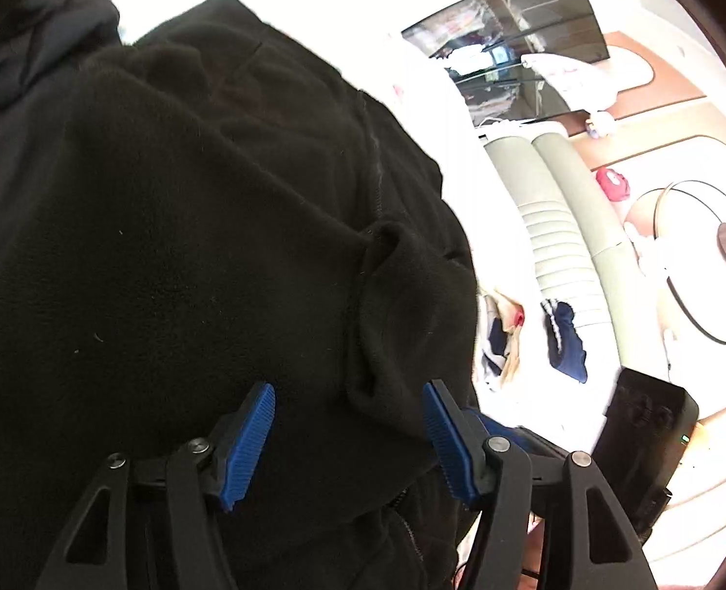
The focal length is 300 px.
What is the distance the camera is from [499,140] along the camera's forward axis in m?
1.333

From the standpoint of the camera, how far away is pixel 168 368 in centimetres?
8.9

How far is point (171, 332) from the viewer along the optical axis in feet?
0.302

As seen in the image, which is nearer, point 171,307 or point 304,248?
point 171,307

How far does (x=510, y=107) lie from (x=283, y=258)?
97.51 inches

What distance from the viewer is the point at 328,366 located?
13.8 cm

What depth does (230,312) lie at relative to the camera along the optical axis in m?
0.110

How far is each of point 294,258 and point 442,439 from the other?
10.0 cm

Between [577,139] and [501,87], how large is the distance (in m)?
0.808

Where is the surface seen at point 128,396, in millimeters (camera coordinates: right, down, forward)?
(-81, 35, 76)

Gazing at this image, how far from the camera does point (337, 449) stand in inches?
4.98

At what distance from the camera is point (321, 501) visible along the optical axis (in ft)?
0.363

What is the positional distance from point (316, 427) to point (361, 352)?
1.67 inches

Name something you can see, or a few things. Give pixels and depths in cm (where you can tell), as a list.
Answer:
- round table [704,258]
- navy striped garment [565,336]
- pale green sofa [563,219]: 98.3 cm

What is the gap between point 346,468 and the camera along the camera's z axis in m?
0.125

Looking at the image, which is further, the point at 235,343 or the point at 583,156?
the point at 583,156

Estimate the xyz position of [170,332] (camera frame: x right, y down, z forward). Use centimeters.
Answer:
(-6.9, 1.3, 9.2)

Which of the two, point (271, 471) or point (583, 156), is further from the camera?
point (583, 156)
